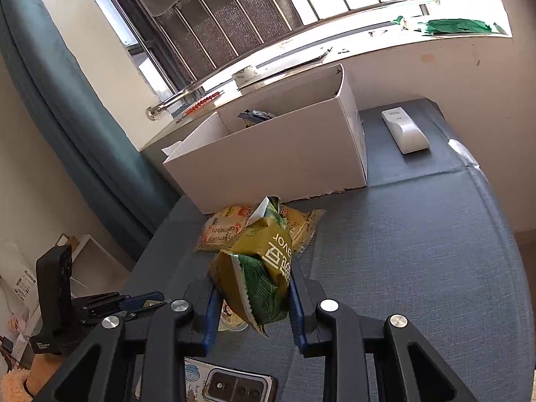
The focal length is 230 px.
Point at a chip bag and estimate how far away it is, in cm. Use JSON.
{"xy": [251, 274], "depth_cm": 8.3}
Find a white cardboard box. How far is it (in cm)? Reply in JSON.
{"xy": [310, 151], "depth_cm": 26.1}
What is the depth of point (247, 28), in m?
0.75
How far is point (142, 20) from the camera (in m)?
0.85
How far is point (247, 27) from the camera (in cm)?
75.1
